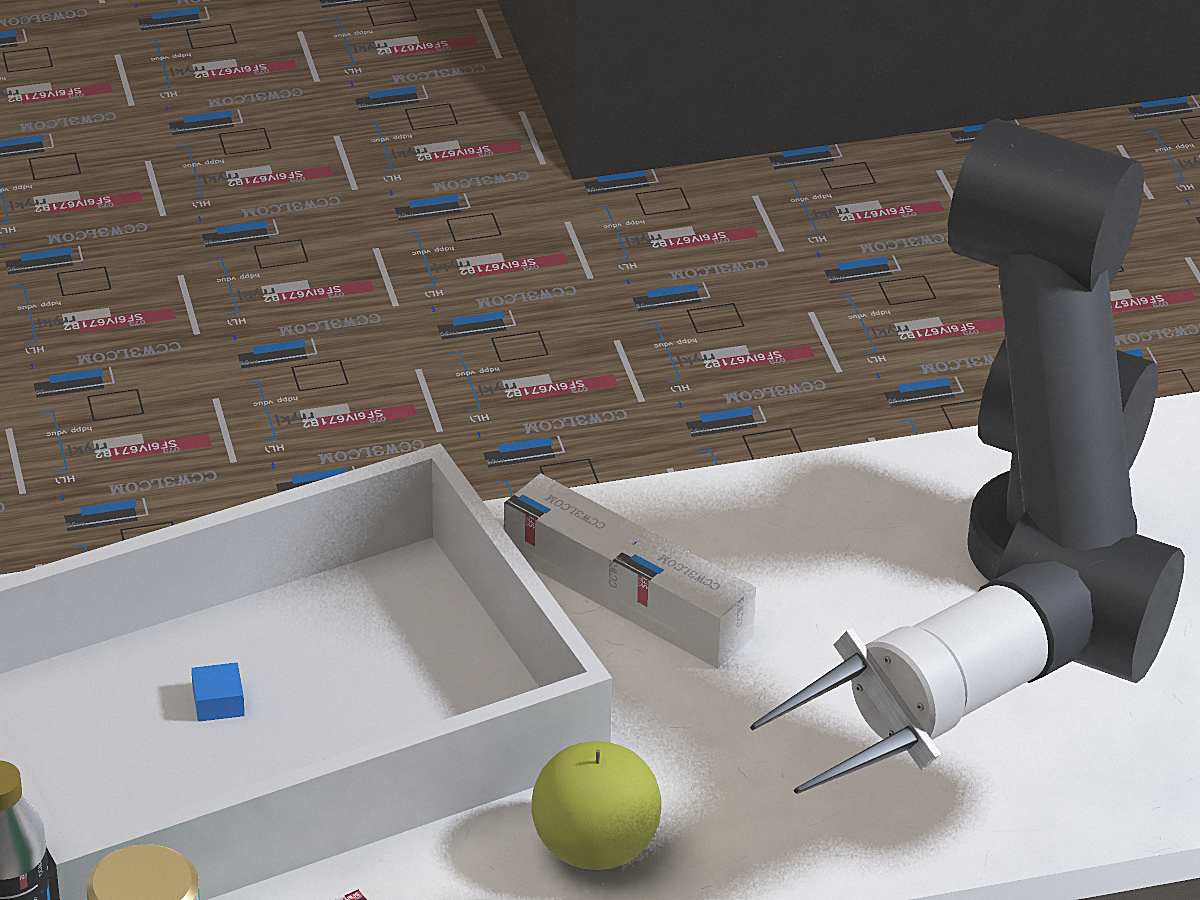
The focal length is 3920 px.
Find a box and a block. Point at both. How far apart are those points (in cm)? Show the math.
Box: pixel (631, 570), depth: about 264.0 cm
Block: pixel (218, 691), depth: about 257.8 cm
Offset across the image: about 28.3 cm
Depth offset = 264.0 - 257.8 = 6.2 cm
Straight-line distance = sqrt(offset across the image^2 + depth offset^2) = sqrt(28.3^2 + 6.2^2) = 29.0 cm
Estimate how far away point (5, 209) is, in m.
4.556
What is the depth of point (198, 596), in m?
2.657
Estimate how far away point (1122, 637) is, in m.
2.393
